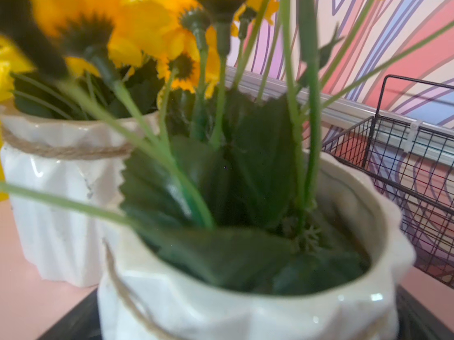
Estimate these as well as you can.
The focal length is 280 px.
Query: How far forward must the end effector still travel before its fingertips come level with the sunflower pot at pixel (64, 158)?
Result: Roughly 3.7 cm.
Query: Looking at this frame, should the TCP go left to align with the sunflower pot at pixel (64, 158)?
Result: yes
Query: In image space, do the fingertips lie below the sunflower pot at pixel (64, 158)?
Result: Yes.
